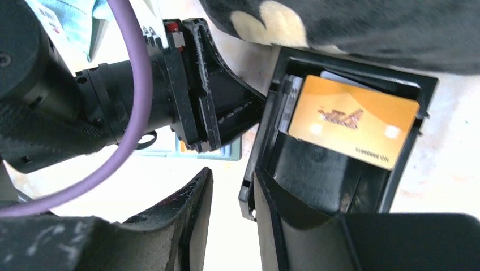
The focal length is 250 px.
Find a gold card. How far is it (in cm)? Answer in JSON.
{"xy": [352, 119], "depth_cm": 19.6}
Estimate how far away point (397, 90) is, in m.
0.187
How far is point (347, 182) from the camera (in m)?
0.271
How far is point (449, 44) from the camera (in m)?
0.136
